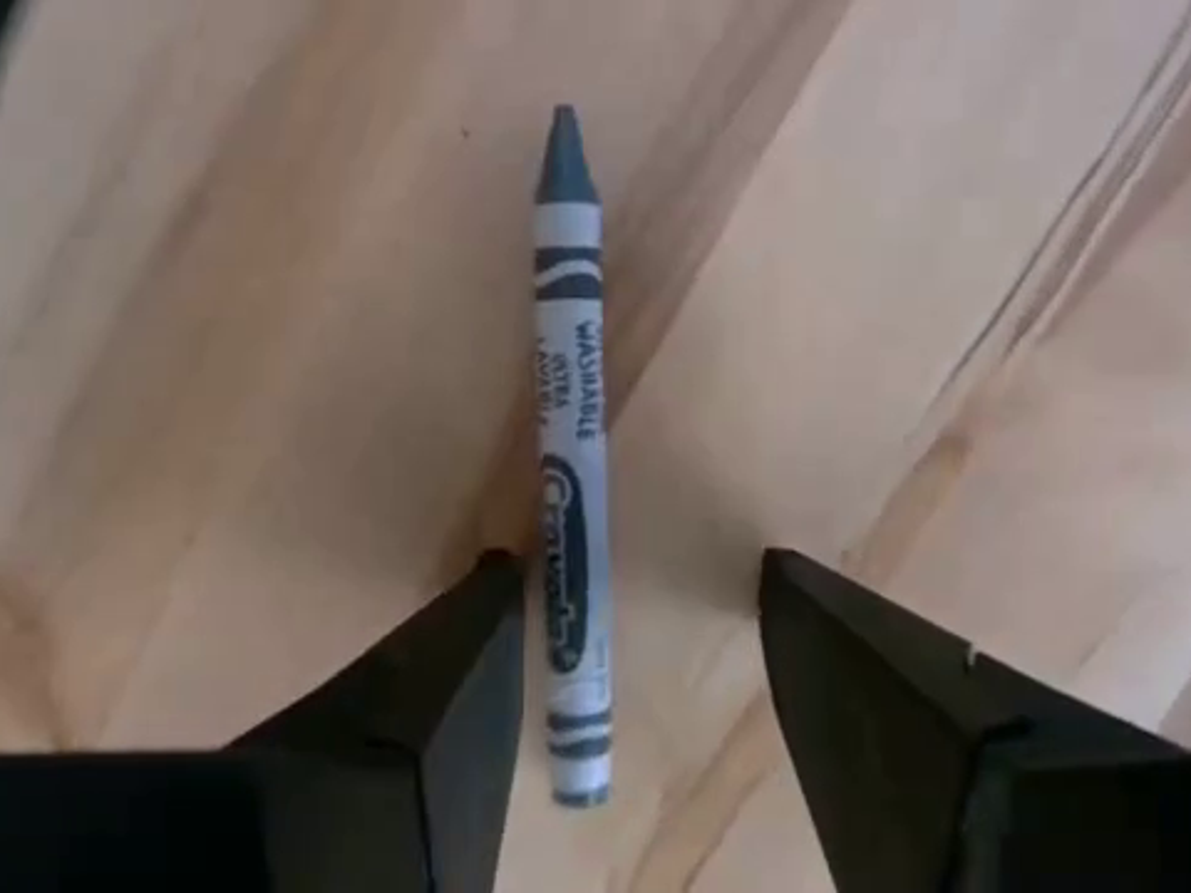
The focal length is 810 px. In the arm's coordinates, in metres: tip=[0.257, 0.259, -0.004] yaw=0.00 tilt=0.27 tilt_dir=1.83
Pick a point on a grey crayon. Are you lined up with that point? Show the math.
Grey crayon: at (564, 447)
Spot straight below the gripper: (658, 574)
Offset right in the picture ≈ -0.012 m
Offset up in the picture ≈ 0.018 m
Picture right, in the arm's axes = (cos(yaw), sin(yaw)) = (cos(0.00), sin(0.00)) = (1.000, 0.000)
Picture up, in the arm's axes = (-sin(yaw), cos(yaw)) = (0.000, 1.000)
Move = offset right * picture right + offset up * picture up = -0.012 * (1.000, 0.000) + 0.018 * (0.000, 1.000) = (-0.012, 0.018) m
Goal = tip + move = (0.257, 0.259) + (-0.012, 0.018) = (0.245, 0.277) m
Length of the move = sqrt((-0.012)^2 + 0.018^2) = 0.022 m
Lined up (within 0.02 m)? 0.022 >= 0.02, so no
